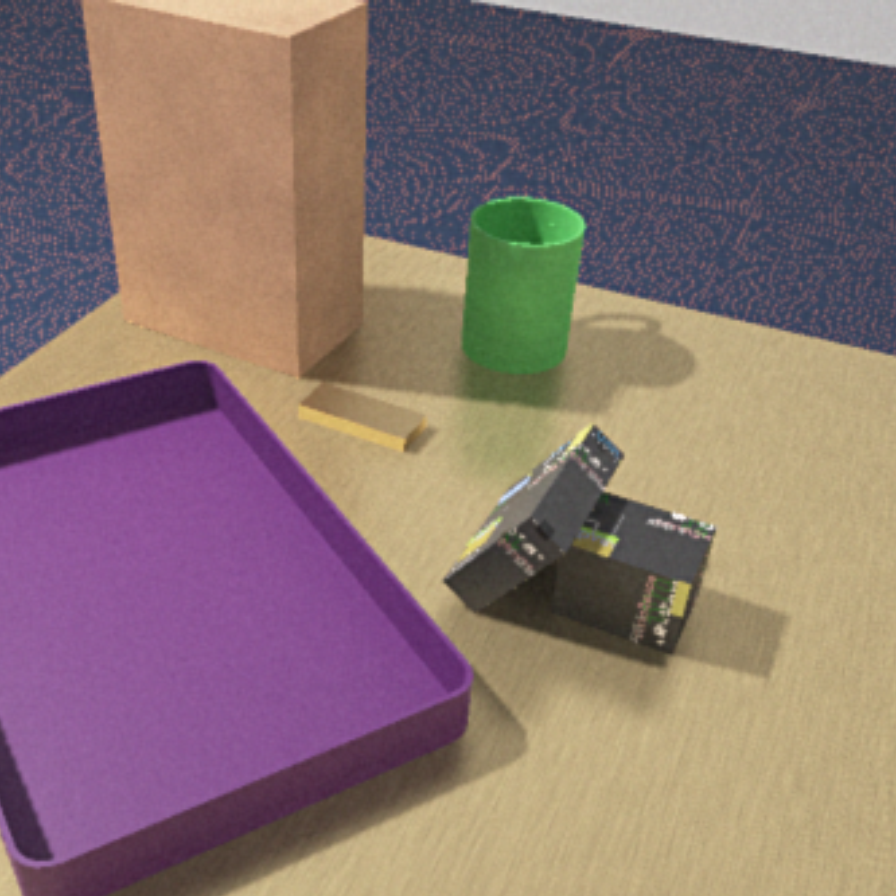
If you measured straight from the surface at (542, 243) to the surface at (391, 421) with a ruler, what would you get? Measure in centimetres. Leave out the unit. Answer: 19.9
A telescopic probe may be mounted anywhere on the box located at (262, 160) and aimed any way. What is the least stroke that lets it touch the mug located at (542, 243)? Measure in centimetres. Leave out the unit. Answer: 7.8
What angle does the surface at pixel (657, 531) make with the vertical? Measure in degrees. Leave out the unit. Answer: 90
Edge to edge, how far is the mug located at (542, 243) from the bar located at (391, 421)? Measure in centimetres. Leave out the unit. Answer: 9.2
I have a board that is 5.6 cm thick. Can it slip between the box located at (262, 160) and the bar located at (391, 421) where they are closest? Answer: no
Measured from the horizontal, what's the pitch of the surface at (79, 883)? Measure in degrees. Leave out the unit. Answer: 90
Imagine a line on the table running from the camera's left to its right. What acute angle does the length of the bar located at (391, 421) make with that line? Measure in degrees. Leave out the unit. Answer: 25
